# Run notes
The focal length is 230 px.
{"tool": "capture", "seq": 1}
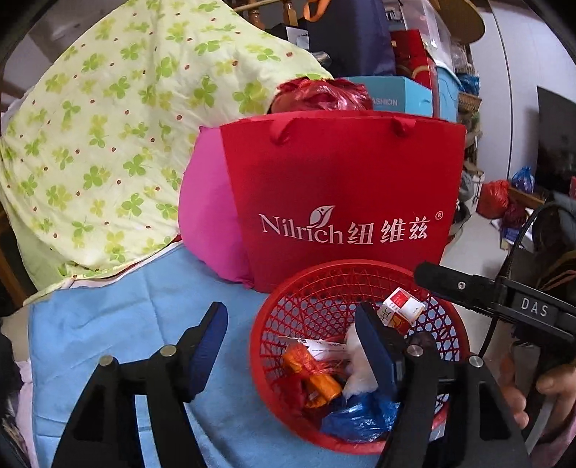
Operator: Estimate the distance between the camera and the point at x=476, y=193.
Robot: About 50.4 inches from the camera.
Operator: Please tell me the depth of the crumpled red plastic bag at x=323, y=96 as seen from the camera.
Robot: The camera is 14.4 inches from the crumpled red plastic bag at x=323, y=96.
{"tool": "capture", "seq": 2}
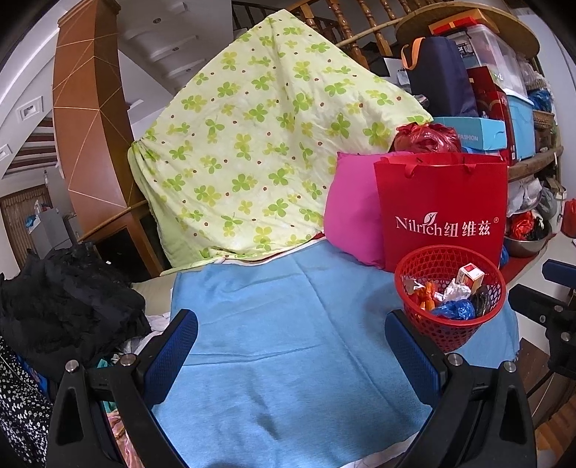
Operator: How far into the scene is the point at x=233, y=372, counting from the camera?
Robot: Somewhere near 17.6 inches.
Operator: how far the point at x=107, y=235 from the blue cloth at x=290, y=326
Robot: My estimate is 40.7 inches.
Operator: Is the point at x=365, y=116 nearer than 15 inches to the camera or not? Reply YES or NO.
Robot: NO
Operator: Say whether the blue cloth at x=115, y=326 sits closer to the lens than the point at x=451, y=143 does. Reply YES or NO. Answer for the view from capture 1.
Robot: NO
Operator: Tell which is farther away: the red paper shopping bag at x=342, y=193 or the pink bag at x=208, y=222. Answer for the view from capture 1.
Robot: The pink bag, I'd say.
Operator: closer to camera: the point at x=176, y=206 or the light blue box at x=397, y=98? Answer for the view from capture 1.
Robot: Closer: the light blue box at x=397, y=98
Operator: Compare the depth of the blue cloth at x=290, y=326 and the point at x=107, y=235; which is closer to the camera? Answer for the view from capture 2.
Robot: The blue cloth at x=290, y=326 is nearer.
